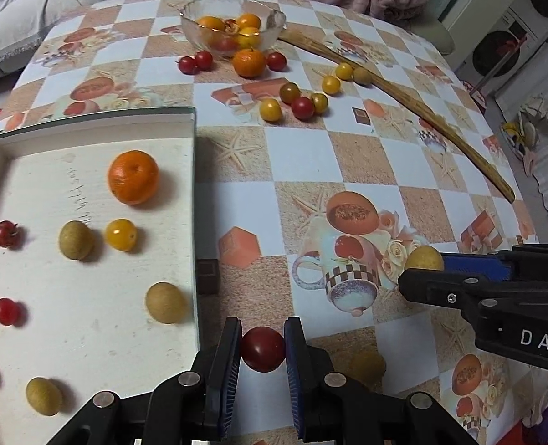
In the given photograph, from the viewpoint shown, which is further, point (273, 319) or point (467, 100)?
point (467, 100)

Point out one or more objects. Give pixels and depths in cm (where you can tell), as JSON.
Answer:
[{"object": "glass bowl", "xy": [233, 27]}, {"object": "white tray", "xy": [88, 307], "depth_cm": 15.6}, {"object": "long wooden stick", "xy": [419, 105], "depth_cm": 33.8}, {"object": "dark red tomato", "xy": [263, 349], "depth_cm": 10.9}, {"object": "worktop", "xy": [352, 161], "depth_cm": 26.6}]

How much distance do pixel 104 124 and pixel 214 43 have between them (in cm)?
15.3

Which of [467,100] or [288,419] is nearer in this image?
[288,419]

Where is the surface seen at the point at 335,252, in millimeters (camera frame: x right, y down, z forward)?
(49, 24, 221)

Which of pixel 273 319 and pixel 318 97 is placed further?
pixel 318 97

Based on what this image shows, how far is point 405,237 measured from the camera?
9.68 inches

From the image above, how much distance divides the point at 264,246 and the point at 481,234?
27.7 cm

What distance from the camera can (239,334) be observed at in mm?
110

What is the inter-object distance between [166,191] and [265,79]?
0.18 meters

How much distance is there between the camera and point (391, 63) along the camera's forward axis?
39.1 centimetres

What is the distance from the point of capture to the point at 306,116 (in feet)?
0.87

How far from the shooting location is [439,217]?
0.887ft

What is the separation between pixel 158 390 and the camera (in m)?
0.07

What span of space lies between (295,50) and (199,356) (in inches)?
14.97

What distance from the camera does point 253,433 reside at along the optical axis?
151 millimetres

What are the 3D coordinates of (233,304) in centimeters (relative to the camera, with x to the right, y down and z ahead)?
(-2.8, 5.6, 18.7)

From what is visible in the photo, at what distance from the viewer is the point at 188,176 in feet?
0.71
